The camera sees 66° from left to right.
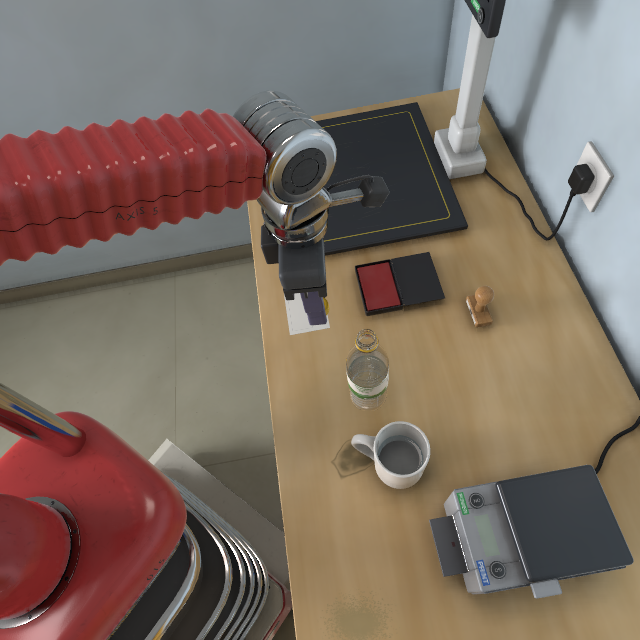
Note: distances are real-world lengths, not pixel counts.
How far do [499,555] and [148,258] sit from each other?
1705mm

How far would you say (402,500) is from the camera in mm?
749

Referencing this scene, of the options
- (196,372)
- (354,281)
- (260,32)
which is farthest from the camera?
(196,372)

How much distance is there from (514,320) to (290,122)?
0.631 meters

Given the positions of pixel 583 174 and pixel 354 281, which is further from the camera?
pixel 354 281

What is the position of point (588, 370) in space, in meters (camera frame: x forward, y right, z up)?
(0.823, 0.452, -0.085)

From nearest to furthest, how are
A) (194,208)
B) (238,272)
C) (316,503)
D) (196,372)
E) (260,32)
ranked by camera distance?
1. (194,208)
2. (316,503)
3. (260,32)
4. (196,372)
5. (238,272)

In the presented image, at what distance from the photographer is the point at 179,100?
1.395 metres

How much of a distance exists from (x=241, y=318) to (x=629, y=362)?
134.9cm

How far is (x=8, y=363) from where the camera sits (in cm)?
188.7

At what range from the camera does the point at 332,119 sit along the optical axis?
1.178 metres

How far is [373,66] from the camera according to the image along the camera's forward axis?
1399 mm

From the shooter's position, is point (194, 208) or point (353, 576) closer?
point (194, 208)

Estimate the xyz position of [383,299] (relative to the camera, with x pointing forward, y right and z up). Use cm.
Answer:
(91.5, 11.9, 3.8)

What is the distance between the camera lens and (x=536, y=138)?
989mm

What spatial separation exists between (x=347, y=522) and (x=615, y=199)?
658mm

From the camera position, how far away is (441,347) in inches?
34.24

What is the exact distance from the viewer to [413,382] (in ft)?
2.763

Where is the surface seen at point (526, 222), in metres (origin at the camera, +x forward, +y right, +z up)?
(0.988, 0.418, 0.197)

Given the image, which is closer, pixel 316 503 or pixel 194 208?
pixel 194 208

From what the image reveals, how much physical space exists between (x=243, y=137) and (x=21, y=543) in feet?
1.996

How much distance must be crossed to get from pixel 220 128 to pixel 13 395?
494 millimetres

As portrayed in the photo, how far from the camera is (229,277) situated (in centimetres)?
198.9
